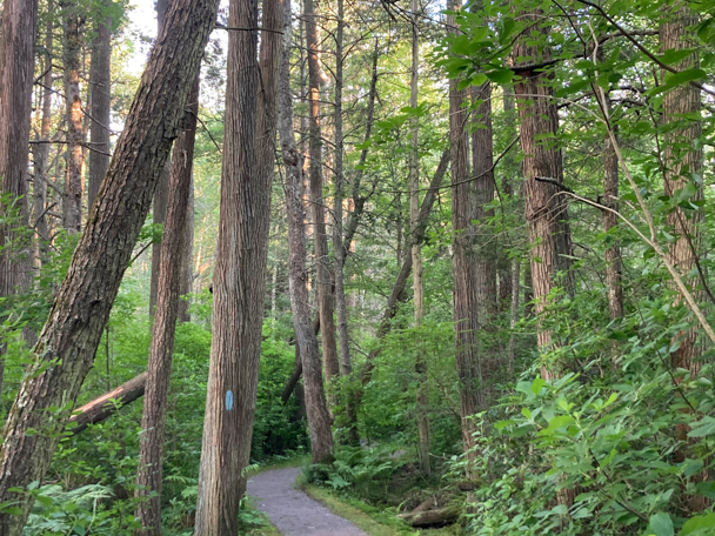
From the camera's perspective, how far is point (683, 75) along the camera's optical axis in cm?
185

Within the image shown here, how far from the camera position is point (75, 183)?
11227 millimetres

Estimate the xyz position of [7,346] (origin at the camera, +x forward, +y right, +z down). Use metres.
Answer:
(4.76, -2.97, 0.66)

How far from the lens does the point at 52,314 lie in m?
3.38

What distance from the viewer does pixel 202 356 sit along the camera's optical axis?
42.5 feet

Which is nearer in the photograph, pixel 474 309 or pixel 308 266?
pixel 474 309

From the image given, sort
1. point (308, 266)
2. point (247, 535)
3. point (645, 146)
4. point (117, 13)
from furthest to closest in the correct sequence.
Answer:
1. point (308, 266)
2. point (117, 13)
3. point (247, 535)
4. point (645, 146)

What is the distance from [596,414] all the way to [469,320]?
6693 millimetres

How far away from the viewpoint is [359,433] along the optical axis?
1361cm

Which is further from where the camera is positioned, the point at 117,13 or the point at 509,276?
the point at 509,276

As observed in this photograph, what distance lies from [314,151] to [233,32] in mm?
7547

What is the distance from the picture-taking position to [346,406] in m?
13.6

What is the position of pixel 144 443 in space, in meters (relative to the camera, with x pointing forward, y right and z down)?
(7.11, -2.66, 2.19)

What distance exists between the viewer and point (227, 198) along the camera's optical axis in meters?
6.99

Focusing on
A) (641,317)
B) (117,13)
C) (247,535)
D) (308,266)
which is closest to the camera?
(641,317)

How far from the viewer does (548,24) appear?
11.4ft

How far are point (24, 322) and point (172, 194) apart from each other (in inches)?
133

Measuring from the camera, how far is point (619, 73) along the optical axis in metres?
2.59

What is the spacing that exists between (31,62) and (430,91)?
25.2 ft

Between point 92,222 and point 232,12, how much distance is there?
4497mm

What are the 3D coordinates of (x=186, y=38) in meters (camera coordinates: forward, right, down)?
(3.78, -1.13, -1.52)

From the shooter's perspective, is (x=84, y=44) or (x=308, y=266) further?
(x=308, y=266)

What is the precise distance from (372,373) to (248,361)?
665cm
